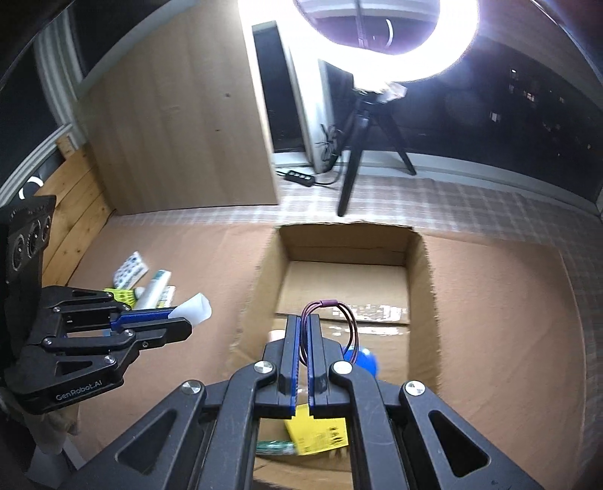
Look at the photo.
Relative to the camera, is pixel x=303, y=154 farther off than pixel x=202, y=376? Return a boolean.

true

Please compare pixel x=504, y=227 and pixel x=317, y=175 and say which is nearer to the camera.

pixel x=504, y=227

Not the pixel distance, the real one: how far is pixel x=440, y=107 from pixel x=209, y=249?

approx. 20.8 inches

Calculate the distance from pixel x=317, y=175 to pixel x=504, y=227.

approx. 14.9 inches

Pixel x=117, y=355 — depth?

approx. 2.7 inches

